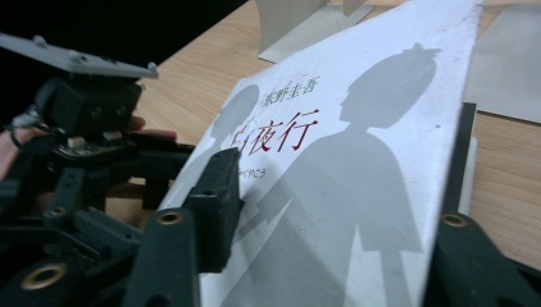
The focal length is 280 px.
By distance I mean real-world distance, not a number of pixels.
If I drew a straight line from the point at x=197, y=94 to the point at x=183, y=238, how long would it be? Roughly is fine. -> 33 cm
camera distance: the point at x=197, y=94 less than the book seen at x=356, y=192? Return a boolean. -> false
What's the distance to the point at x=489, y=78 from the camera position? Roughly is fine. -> 20 cm
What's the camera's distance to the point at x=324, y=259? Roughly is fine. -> 7 cm
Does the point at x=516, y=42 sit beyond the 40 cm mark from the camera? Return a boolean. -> false
